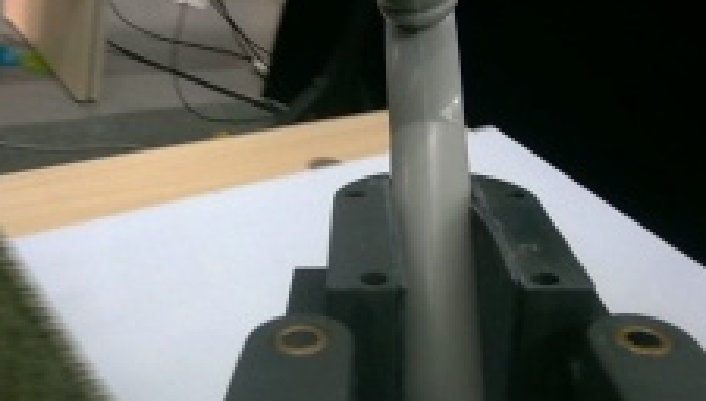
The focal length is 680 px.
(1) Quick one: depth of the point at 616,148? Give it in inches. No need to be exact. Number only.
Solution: 48
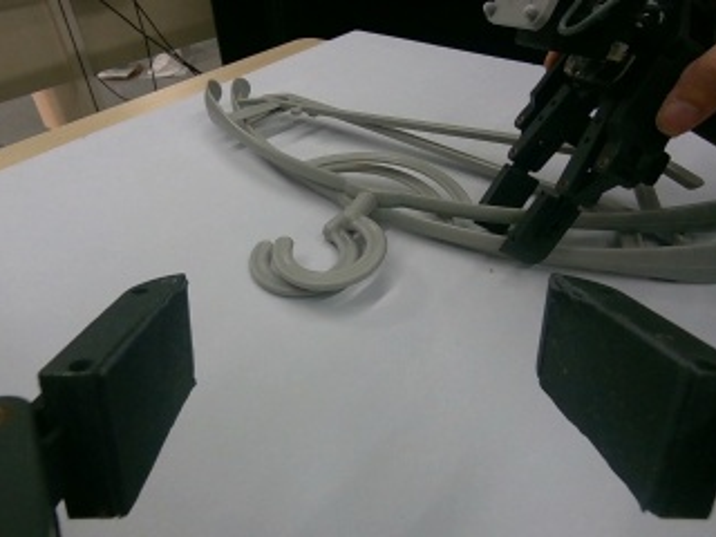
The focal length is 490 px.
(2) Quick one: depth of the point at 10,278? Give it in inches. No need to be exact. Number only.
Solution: 11
